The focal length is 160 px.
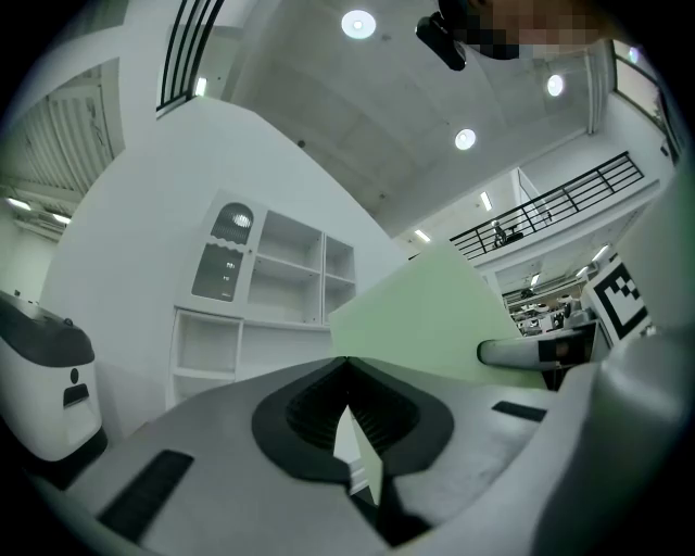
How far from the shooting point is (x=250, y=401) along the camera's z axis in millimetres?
53

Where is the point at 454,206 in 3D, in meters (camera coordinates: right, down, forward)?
(3.817, -2.543, 5.005)

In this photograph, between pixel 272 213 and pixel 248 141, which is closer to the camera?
pixel 272 213

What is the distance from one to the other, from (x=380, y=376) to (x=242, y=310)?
2.375 feet

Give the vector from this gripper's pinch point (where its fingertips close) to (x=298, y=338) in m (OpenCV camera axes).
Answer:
(-0.326, 0.335, 0.881)

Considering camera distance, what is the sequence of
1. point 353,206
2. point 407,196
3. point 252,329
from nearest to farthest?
point 252,329 → point 353,206 → point 407,196

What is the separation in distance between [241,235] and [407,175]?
5598 millimetres

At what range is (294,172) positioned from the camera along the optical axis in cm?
147.8

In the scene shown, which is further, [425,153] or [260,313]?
[425,153]

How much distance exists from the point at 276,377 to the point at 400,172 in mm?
5887

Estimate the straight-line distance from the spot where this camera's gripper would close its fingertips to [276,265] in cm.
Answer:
85.6

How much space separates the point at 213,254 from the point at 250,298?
34.9 cm

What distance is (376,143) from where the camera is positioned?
383.7 cm

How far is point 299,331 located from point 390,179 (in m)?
5.462

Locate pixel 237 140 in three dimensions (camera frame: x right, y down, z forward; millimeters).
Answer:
(-1054, -1312, 1111)

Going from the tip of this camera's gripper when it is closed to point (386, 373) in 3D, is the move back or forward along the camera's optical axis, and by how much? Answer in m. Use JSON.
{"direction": "back", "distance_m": 0.024}

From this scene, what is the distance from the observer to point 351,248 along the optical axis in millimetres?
1261

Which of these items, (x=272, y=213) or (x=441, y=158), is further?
(x=441, y=158)

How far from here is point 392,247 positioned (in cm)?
226.7

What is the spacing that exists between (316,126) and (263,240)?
14.165ft

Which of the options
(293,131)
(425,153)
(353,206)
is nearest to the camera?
(353,206)

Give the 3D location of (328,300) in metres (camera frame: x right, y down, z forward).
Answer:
(-0.147, 0.173, 1.237)

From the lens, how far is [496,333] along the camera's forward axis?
136 mm

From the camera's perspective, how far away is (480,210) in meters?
4.877

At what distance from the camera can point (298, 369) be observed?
0.285ft

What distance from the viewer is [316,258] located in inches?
41.92

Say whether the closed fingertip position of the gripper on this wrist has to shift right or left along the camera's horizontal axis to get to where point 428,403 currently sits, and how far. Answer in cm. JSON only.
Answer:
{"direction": "right", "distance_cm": 2.6}
